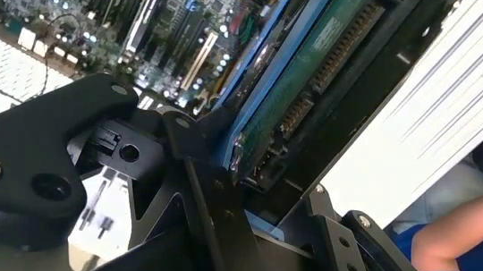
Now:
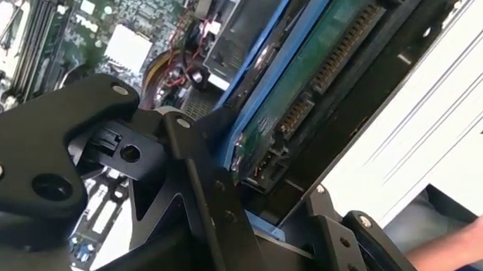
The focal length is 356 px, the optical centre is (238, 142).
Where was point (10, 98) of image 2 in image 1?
[89, 13]
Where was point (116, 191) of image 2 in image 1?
hidden
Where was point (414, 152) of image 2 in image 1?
out of view
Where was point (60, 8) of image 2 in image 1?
out of view
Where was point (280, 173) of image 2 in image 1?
moved
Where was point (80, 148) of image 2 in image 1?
on the gripper
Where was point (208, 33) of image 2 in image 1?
out of view
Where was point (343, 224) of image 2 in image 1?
on the gripper
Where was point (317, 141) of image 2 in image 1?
moved
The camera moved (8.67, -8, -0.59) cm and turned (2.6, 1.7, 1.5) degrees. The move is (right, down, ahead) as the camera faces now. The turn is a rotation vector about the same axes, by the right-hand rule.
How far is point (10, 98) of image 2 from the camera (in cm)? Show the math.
Match in image 1: (89, 13)
Lens distortion: small
With the camera's turn undone = (89, 13) rotated by (-2.6, -1.7, -1.5) degrees = (76, 33)
Parallax in x = 76 - 10 = 66 px
Pixels from centre = 76 - 238 = -162 px
Depth = (focal length * move right - pixels from centre * move ahead) / parallax = (356 * 8.67 - (-162) * (-0.59)) / 66 = (3086.52 - 95.58) / 66 = 2990.94 / 66 = 45.3 cm
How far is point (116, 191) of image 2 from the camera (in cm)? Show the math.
Match in image 1: hidden, so can't triangulate
Estimated depth: about 48.6 cm
